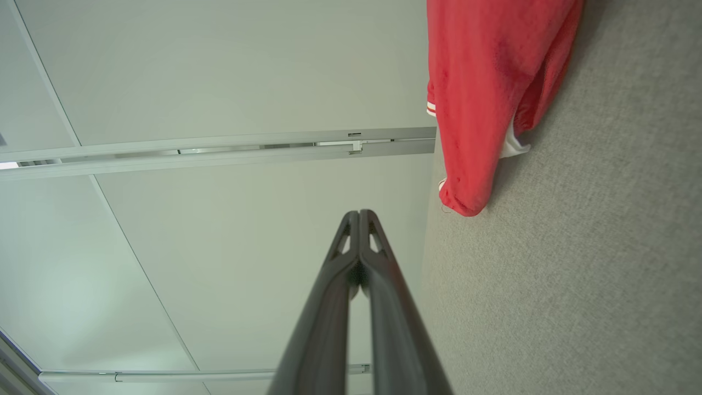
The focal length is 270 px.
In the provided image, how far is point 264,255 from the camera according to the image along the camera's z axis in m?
0.89

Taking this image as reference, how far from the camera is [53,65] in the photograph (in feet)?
1.98

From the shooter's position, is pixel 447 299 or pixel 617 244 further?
pixel 447 299

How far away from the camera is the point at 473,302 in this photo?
0.814ft

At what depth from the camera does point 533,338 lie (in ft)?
0.56

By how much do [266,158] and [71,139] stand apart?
1.733ft

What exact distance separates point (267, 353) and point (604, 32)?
1346mm

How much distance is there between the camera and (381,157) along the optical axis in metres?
0.74

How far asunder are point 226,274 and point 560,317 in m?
0.97

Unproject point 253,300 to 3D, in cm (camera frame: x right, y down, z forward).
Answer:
(-35.5, 38.7, 98.8)

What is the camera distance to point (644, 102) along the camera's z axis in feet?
0.33

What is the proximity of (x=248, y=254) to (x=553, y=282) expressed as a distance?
0.88 metres

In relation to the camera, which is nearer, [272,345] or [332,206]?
[332,206]

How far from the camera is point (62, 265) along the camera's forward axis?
88.0 cm

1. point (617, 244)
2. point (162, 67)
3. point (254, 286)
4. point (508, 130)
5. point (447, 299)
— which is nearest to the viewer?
point (617, 244)

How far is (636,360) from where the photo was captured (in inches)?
4.30

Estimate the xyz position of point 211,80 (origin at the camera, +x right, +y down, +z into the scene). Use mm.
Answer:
(-332, -275, 645)
